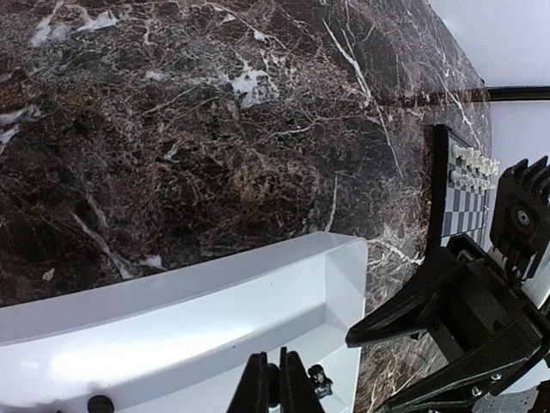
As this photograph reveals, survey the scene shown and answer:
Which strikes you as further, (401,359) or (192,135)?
(401,359)

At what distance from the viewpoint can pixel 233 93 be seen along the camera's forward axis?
157 millimetres

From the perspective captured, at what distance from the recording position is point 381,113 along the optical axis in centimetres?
24.7

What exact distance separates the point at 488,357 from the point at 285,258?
0.121 metres

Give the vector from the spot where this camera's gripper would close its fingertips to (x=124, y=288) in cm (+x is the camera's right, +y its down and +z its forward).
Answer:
(-6.9, -1.6, 3.0)

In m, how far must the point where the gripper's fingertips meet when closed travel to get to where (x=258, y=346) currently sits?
0.100

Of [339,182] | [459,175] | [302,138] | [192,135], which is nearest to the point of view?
[192,135]

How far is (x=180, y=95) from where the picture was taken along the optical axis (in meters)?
0.140

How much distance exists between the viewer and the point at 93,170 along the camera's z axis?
0.118 metres

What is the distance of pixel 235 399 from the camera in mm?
63

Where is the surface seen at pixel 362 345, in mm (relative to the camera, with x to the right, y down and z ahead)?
(55, 80, 152)

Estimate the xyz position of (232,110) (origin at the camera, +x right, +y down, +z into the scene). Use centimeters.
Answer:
(-2.0, -5.4, 15.9)

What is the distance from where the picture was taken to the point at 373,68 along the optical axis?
236 millimetres

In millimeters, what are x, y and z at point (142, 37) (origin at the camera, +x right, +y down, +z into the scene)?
(-63, -85, 122)

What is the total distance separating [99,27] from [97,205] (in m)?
0.087

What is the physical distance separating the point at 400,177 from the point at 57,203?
284 millimetres

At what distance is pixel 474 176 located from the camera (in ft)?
1.352

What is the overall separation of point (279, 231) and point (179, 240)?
6.7 centimetres

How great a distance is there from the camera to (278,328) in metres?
0.193

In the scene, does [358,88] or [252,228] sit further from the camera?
[358,88]

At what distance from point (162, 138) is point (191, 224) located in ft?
0.153

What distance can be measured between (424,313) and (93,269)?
0.632ft

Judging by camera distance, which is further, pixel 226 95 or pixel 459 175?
pixel 459 175

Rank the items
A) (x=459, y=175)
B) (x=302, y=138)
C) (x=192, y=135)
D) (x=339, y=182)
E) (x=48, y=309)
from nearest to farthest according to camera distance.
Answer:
1. (x=48, y=309)
2. (x=192, y=135)
3. (x=302, y=138)
4. (x=339, y=182)
5. (x=459, y=175)

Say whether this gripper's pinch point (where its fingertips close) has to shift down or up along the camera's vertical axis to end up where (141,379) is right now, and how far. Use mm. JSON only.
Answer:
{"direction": "down", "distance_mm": 42}

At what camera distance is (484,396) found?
11.5 cm

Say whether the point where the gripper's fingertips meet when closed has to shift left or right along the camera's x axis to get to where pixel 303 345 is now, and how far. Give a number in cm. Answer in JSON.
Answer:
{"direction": "right", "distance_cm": 2.4}
